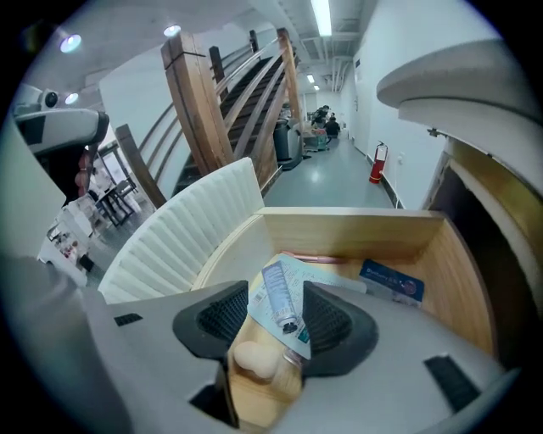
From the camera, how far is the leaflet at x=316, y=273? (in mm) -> It's 189 millimetres away.
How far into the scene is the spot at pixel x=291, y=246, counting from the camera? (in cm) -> About 21 centimetres from the camera.
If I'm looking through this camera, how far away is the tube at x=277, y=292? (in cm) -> Maybe 17 centimetres.
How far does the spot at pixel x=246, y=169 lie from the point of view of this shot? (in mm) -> I'd estimate 152 millimetres.
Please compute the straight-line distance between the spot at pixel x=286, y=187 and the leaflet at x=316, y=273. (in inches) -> Roughly 59 inches.
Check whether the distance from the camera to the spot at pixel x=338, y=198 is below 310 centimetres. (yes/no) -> Yes.
